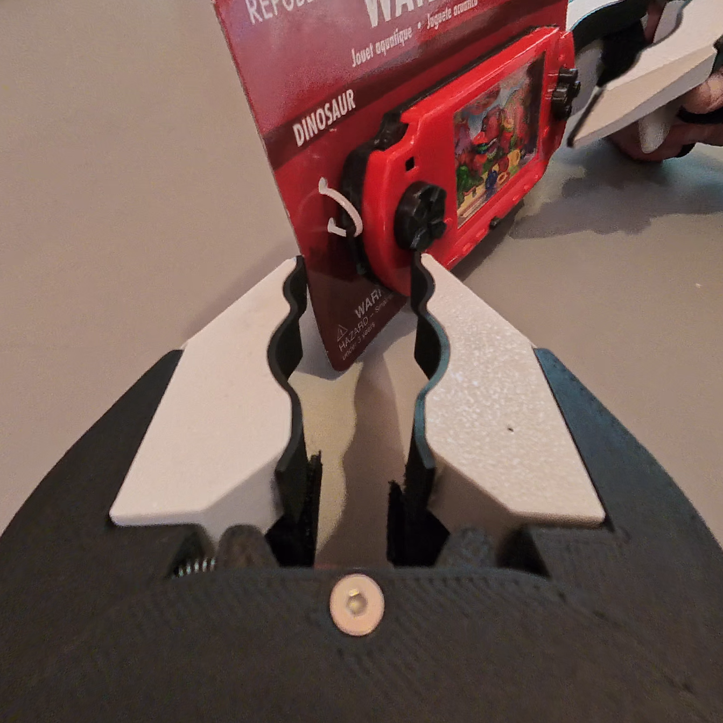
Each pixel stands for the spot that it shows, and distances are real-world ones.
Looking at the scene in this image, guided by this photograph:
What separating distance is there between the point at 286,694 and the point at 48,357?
0.159 meters

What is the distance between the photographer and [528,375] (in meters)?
0.087

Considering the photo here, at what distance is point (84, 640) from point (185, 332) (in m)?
0.137

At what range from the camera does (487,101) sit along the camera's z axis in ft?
0.480

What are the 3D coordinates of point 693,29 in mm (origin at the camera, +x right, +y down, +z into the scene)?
(147, -148, 173)

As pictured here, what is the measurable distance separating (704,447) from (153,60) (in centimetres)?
35.0

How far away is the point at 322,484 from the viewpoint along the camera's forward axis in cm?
16.5

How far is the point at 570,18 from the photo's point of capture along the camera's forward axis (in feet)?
0.661

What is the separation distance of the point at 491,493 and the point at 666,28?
0.284 metres

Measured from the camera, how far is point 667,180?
0.934 feet

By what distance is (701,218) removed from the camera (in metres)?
0.274

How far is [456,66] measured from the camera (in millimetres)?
144

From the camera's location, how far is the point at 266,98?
3.93 inches

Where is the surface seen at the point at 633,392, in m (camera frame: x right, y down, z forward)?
(0.129, 0.012, 0.209)

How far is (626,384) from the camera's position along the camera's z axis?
0.689 ft

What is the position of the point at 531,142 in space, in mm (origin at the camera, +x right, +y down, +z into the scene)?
(77, -100, 183)
